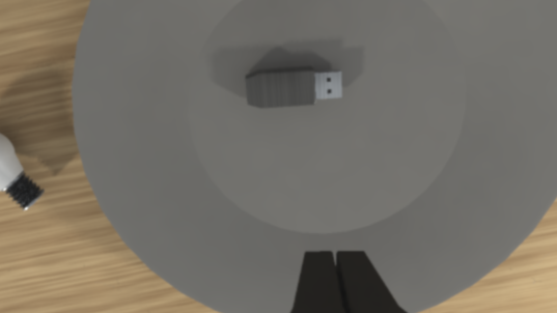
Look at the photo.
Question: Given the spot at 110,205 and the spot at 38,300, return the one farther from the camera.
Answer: spot at 38,300

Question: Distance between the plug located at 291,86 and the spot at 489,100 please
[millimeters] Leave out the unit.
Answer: 90

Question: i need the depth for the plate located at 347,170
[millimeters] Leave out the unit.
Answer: 276

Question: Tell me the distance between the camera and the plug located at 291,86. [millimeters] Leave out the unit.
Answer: 250

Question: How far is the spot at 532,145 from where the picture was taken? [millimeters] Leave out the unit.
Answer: 263

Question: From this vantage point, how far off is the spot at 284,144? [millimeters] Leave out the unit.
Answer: 270

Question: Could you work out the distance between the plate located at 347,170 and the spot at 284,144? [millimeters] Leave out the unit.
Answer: 33

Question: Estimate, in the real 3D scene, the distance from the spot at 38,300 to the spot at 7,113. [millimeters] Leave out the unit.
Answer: 105

